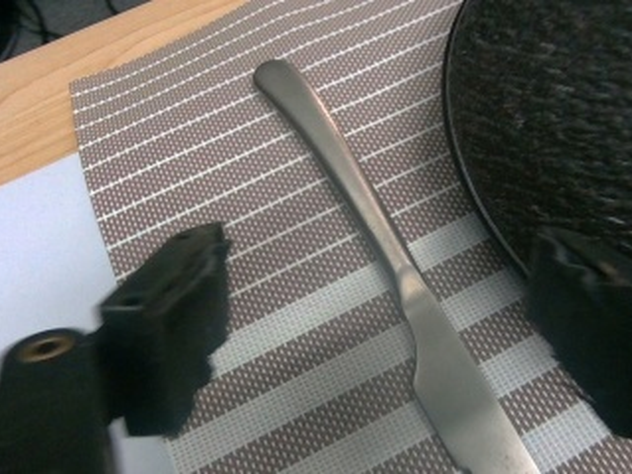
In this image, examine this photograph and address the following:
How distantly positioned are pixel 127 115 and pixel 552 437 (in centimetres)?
19.9

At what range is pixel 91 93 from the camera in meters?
0.20

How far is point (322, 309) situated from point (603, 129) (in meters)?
0.12

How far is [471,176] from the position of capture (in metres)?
0.13

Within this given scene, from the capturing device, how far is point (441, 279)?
14.2 centimetres

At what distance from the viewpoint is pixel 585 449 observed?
4.65 inches

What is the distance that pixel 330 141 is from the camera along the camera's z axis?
16.7cm

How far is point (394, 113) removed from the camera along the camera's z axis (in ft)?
0.55

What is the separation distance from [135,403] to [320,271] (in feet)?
0.28

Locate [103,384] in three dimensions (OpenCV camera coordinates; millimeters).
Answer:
(-33, 23, 68)

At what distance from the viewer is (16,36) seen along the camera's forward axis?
1.17 meters

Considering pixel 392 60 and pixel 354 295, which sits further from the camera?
pixel 392 60

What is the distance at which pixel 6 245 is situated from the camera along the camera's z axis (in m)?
0.17

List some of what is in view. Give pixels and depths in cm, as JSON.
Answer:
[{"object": "striped placemat", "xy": [247, 178], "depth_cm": 16.7}, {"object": "steel knife", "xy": [395, 267], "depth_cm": 14.5}, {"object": "dark round plate", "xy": [613, 119], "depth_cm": 14.4}]

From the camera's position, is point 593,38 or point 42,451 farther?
point 593,38

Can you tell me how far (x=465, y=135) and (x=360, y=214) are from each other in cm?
4.4

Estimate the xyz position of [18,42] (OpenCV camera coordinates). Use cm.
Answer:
(-78.9, -51.8, 117.9)

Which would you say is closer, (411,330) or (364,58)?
(411,330)
